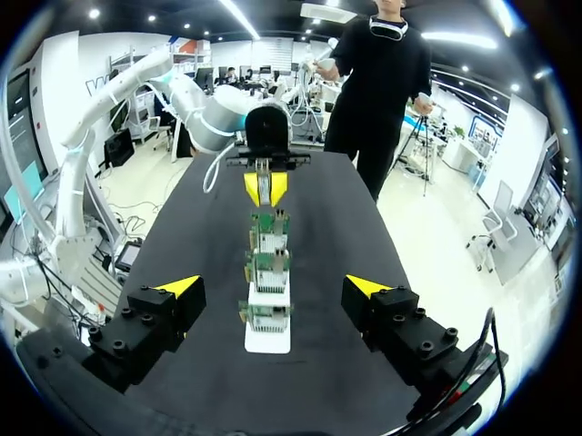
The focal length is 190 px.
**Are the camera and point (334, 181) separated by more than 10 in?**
Yep

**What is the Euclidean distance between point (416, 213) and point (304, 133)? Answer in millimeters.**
1794

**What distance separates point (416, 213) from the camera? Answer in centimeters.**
176.7

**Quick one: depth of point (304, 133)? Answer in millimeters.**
2510

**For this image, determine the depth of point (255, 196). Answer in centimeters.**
23.8

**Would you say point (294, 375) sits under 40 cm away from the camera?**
Yep

